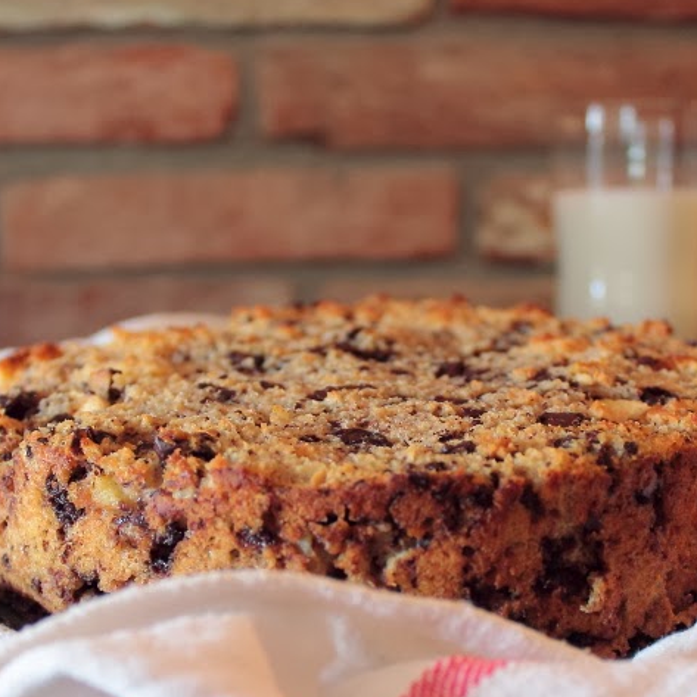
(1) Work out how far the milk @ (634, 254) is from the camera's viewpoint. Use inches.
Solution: 34.8 inches.
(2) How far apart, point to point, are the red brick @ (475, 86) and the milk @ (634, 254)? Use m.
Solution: 0.159 metres.
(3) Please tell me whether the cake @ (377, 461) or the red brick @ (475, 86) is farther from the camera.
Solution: The red brick.
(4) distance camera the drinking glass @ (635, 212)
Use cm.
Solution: 87.9 centimetres.
